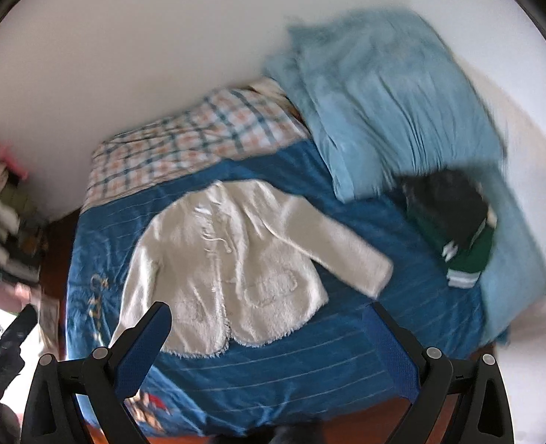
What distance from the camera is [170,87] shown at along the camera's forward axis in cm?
99.5

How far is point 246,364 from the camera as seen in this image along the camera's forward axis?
505 mm

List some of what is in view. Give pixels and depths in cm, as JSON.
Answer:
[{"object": "bedspread", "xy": [306, 357], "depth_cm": 50.1}]

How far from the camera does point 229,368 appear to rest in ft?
1.644

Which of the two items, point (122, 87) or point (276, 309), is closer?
point (276, 309)

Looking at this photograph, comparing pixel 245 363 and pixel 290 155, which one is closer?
pixel 245 363

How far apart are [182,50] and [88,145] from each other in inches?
33.49

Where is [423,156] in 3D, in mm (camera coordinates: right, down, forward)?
(511, -230, 631)

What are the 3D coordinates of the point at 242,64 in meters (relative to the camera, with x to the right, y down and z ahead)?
(-0.157, -0.845, 1.005)

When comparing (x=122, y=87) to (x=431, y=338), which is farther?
(x=122, y=87)

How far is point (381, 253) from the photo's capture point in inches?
25.00

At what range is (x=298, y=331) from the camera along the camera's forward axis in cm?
54.3

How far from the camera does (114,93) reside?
0.879m

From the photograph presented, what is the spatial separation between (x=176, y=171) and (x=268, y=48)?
0.799 meters

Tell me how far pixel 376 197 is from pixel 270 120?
0.550 meters

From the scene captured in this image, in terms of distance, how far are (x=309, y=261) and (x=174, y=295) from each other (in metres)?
0.420

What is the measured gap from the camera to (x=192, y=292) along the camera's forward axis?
2.055 ft

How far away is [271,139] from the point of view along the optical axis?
35.59 inches
